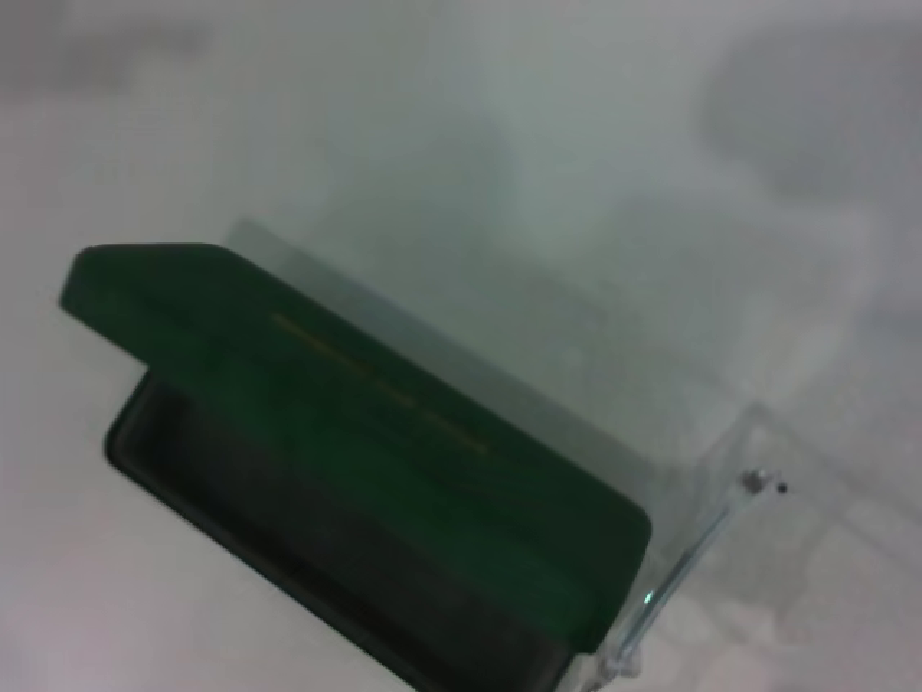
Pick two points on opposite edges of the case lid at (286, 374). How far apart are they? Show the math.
Real size ≈ 15.9 cm
Edge pixels: (89, 248), (627, 593)
Apparent size = √((627 − 89)² + (593 − 248)²) = 639 px
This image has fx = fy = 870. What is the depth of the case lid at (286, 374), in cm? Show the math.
Distance = focal length × real size ÷ apparent size = 870 × 15.9 ÷ 639 = 21.6 cm
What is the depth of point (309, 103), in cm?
29.2
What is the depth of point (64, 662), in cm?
29.1
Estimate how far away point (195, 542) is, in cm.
28.6
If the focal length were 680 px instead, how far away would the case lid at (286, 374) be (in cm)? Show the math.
Distance = focal length × real size ÷ apparent size = 680 × 15.9 ÷ 639 = 16.9 cm
